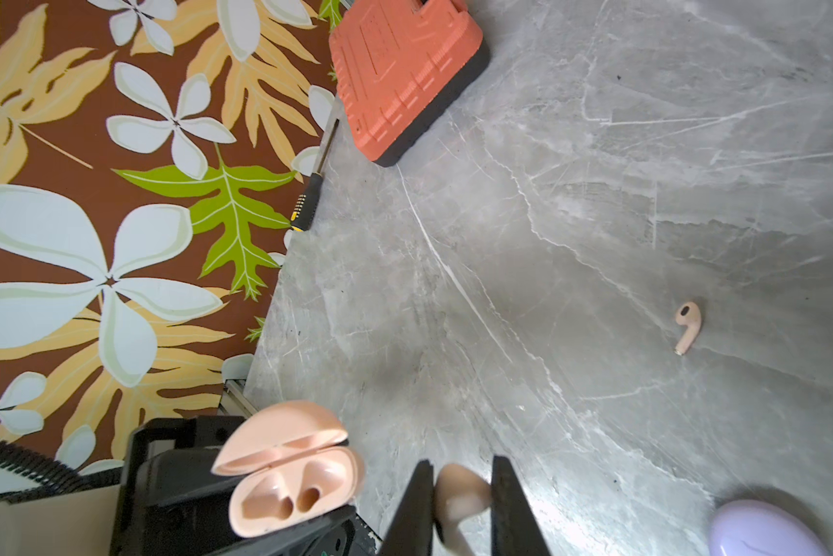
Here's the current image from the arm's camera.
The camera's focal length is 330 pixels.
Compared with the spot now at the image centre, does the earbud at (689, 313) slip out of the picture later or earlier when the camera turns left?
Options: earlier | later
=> earlier
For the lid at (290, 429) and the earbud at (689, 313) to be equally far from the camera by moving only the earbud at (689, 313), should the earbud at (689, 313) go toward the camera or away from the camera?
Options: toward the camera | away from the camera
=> toward the camera
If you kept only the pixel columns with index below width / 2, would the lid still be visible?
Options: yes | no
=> yes
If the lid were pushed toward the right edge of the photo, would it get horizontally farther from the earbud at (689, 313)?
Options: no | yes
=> no
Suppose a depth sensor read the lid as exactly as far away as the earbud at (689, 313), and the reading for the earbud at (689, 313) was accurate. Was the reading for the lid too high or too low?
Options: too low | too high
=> too high
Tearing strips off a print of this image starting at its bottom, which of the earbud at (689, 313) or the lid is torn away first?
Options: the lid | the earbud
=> the lid
